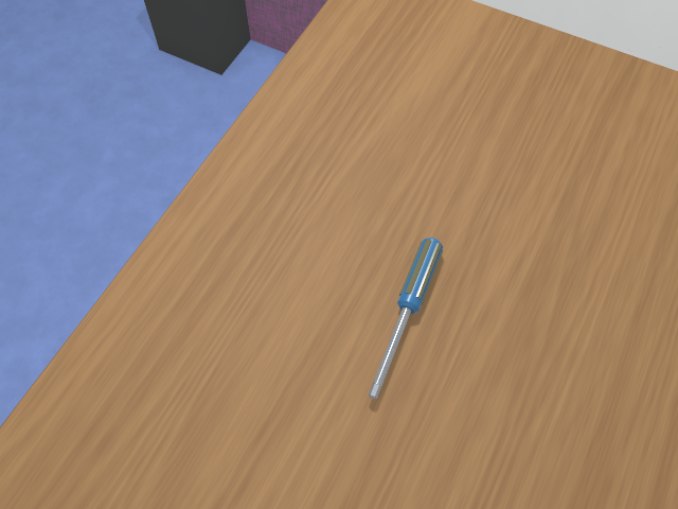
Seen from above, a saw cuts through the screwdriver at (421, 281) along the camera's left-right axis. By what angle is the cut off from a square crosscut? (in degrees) 22°
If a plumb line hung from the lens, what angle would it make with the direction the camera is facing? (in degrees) 29°
